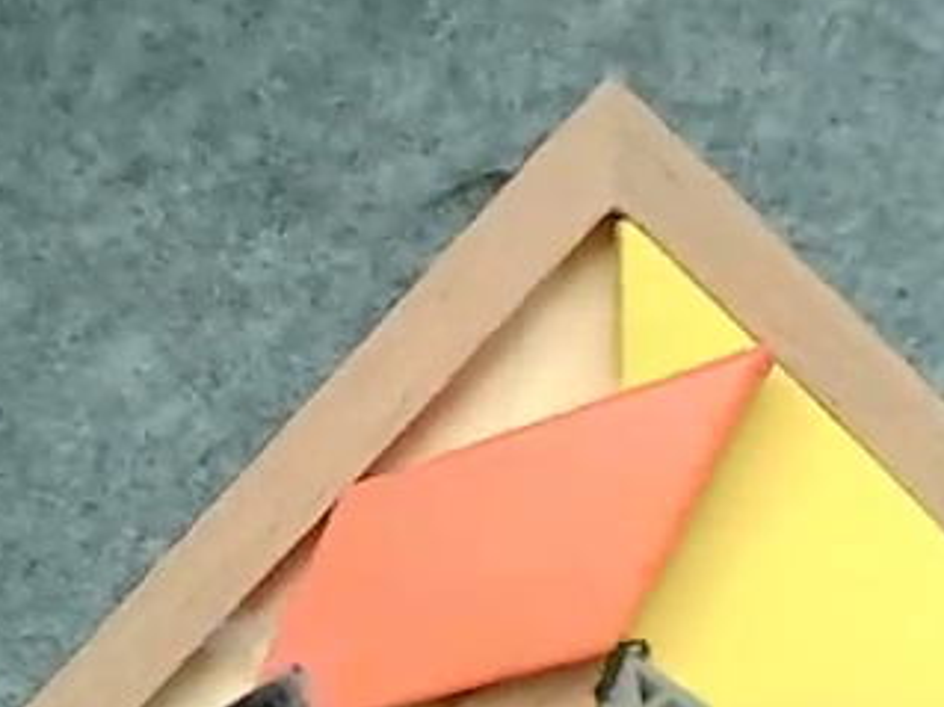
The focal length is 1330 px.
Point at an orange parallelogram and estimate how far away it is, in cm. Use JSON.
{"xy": [516, 536], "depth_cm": 14.4}
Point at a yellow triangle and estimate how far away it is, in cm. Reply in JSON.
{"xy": [856, 613], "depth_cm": 15.0}
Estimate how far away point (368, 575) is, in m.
0.15
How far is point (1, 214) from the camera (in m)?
0.16
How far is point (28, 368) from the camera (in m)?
0.16
